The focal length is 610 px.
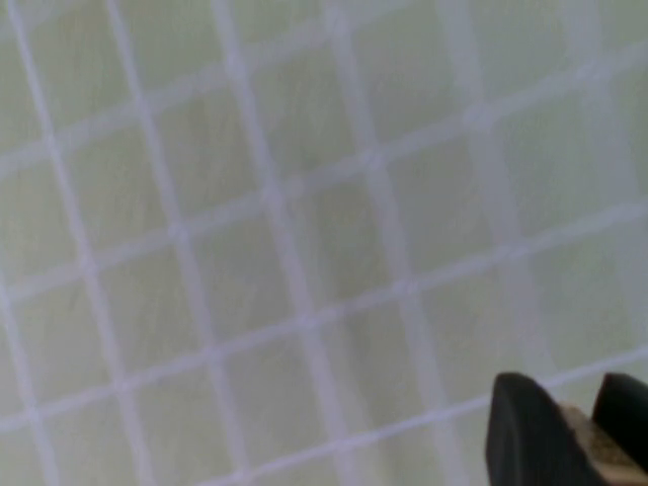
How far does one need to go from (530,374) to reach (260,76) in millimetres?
157

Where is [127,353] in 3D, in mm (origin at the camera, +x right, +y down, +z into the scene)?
(-81, 40, 256)

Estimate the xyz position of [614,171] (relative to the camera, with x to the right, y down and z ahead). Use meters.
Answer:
(0.109, -0.032, 0.231)

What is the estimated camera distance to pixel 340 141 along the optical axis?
24.2 cm

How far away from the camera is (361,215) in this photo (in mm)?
243

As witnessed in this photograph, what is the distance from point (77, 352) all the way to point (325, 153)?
0.132 metres

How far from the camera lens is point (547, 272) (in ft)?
0.777

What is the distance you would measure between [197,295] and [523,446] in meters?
0.181

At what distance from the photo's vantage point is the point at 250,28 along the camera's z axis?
24.2cm

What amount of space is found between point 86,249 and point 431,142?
5.79 inches

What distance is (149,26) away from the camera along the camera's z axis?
24.7 centimetres

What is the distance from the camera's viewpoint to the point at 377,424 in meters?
0.246

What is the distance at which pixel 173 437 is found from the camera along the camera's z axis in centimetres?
25.5

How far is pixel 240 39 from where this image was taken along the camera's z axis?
24.3 centimetres

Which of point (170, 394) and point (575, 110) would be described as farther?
point (170, 394)

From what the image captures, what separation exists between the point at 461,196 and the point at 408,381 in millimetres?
76

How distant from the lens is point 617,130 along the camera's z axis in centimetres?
23.0

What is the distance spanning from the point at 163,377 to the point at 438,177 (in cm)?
13.8

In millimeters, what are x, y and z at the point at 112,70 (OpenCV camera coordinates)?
(-85, -75, 250)

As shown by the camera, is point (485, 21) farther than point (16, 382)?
No
